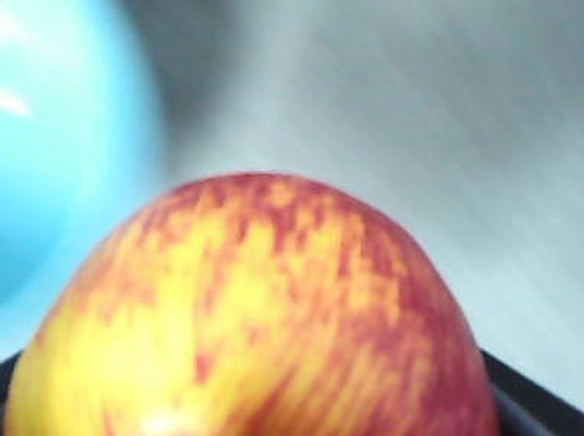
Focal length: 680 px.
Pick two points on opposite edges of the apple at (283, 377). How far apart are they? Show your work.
Real size ≈ 6.3 cm
Edges: (12, 377), (486, 377)
Size in pixels = 486 - 12 = 474 px
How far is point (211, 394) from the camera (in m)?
0.073
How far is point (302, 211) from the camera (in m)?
0.087
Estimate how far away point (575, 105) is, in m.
0.197
